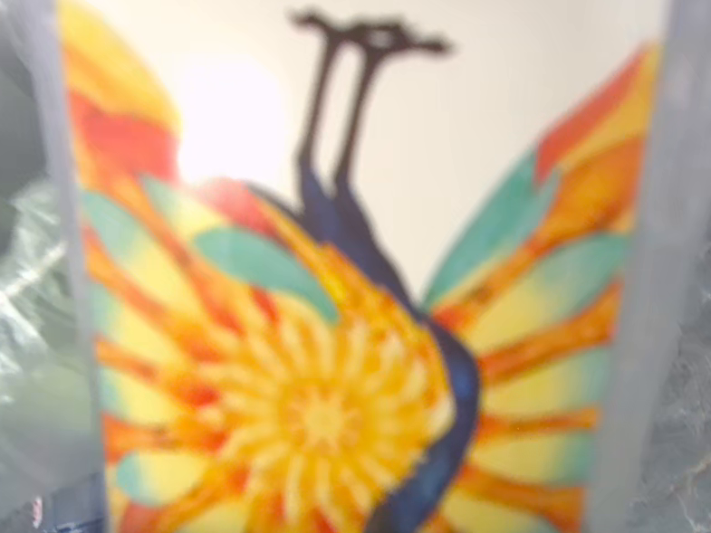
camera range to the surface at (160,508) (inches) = 2.3
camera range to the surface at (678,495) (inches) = 13.3
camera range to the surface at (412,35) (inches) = 1.7
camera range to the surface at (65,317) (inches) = 5.8
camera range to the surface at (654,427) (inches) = 13.6
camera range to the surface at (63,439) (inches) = 6.2
